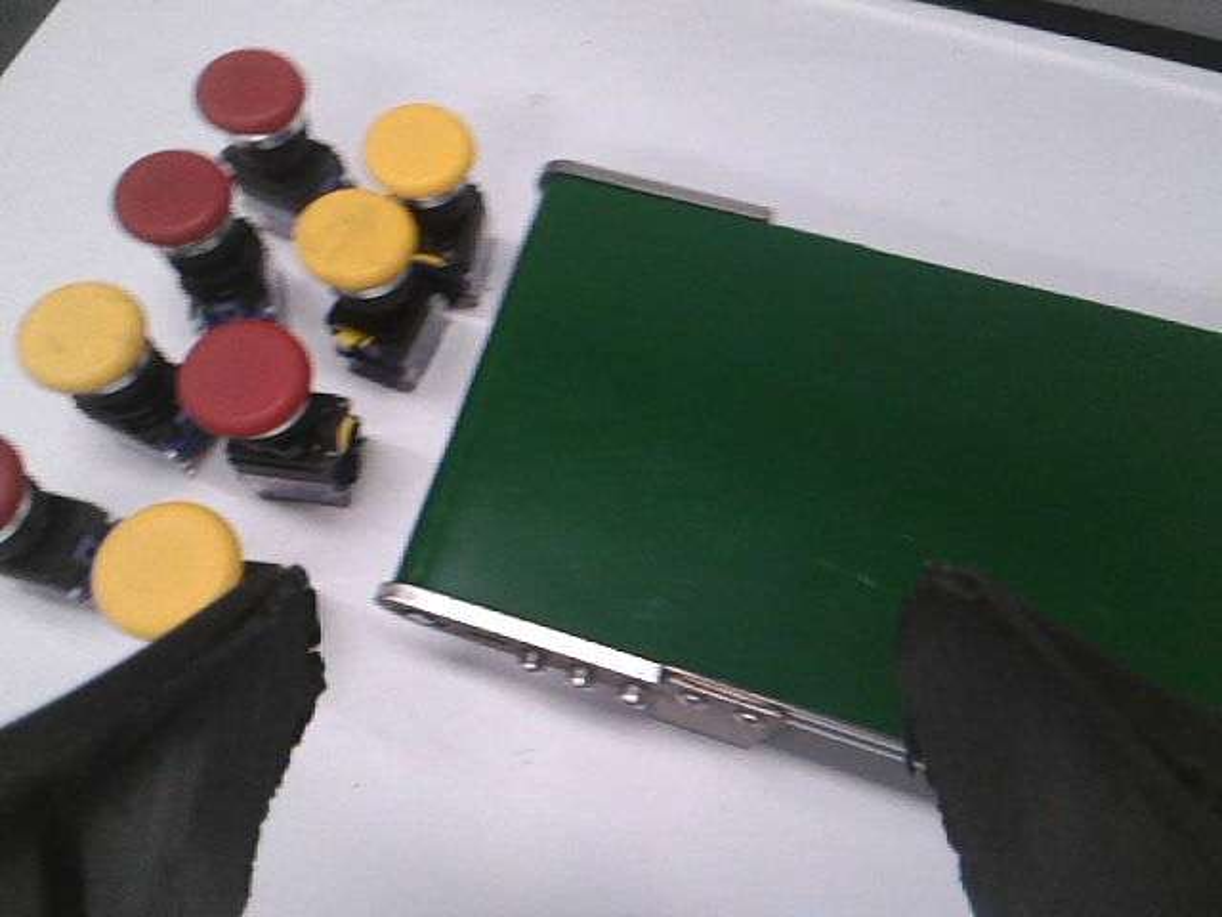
Does the red button seen at (243, 381) come in narrower than 70 mm? Yes
Take the red button seen at (243, 381) as the reference point: in the frame, is the yellow button seen at (167, 562) up or down from it? Down
